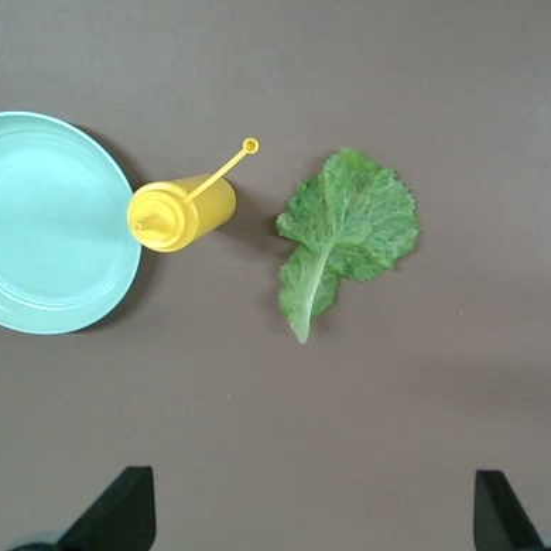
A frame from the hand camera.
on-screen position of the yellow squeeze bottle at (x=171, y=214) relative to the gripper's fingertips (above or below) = above
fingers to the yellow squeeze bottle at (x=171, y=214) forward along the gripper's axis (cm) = 20
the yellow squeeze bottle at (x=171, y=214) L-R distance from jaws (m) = 0.11 left
